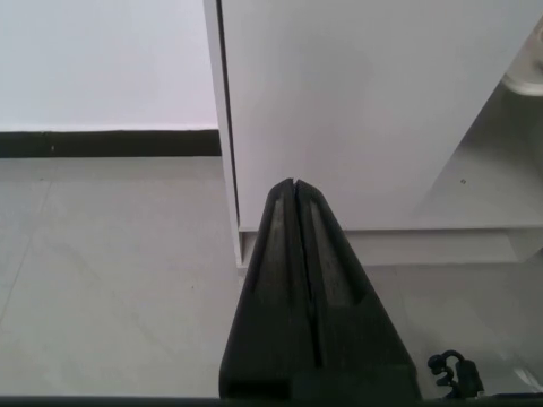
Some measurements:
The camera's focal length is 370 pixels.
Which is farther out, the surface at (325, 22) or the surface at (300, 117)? the surface at (300, 117)
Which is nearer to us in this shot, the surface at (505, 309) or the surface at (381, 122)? the surface at (381, 122)
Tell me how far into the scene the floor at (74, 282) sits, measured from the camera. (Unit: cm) approx. 53.6 cm
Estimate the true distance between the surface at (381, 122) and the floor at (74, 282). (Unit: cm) approx. 48.3 cm
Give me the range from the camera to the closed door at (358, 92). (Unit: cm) approx. 29.7 cm
